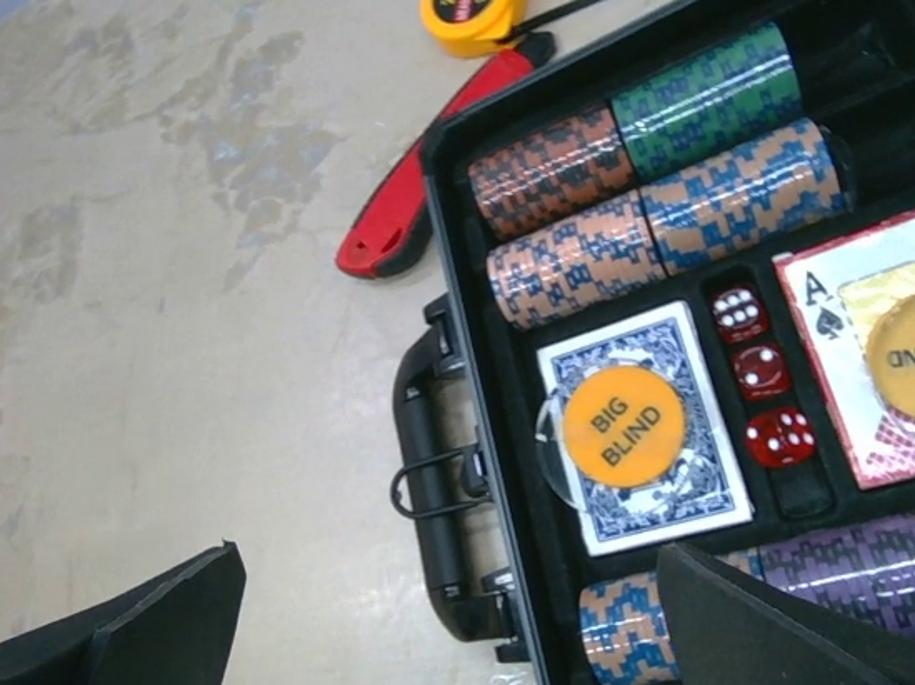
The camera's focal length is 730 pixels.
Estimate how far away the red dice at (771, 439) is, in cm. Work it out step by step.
Real span ≈ 2.4 cm
Edges: (747, 447), (811, 428)
Span in the image = √((811 - 747)² + (447 - 428)²) = 67 px
Distance from the camera = focal length × real span / span in the image = 730 × 2.4 / 67 = 26.1 cm
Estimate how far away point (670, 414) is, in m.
0.279
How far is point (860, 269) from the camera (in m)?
0.263
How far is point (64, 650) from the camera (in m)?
0.082
